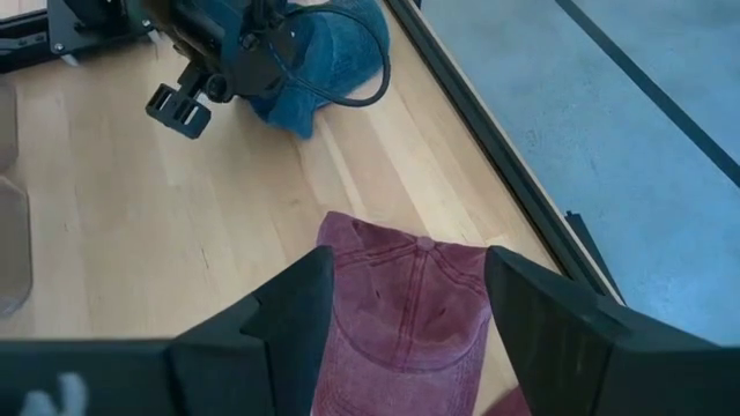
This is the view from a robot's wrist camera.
**Question:** How much larger is the depth of point (297, 113) than that of point (505, 266)? Report lengths in m. Answer in JSON.
**Answer:** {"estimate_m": 0.32}

**Question:** From this vantage point, how far off is point (430, 242)? Report lengths in m. Answer in JSON.
**Answer:** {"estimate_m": 0.36}

**Question:** Work out which of point (704, 29) and point (540, 147) is closer to the camera. Answer in JSON.
**Answer:** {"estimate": "point (540, 147)"}

**Question:** What's the depth of point (502, 26) in this frame? Report lengths in m. Answer in JSON.
**Answer:** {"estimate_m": 1.77}

